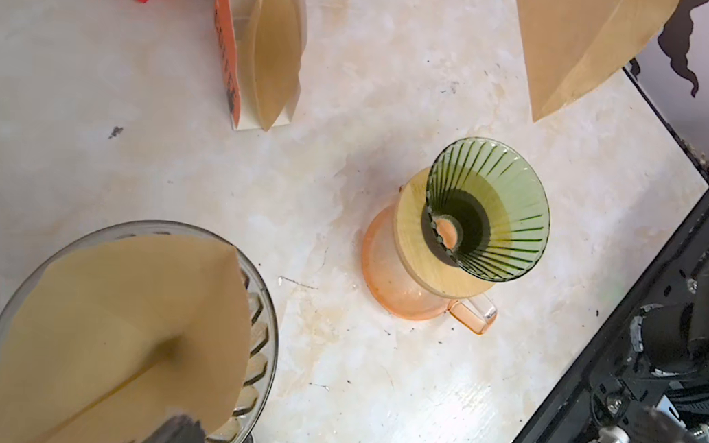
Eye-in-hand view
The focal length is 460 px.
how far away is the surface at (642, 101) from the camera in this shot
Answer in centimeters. 57.7 cm.
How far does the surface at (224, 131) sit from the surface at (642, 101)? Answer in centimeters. 53.8 cm.
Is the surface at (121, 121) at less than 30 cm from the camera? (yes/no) No.
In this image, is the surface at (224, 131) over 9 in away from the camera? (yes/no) Yes.
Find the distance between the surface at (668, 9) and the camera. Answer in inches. 6.4 in.
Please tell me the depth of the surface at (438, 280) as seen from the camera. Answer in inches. 13.2 in.
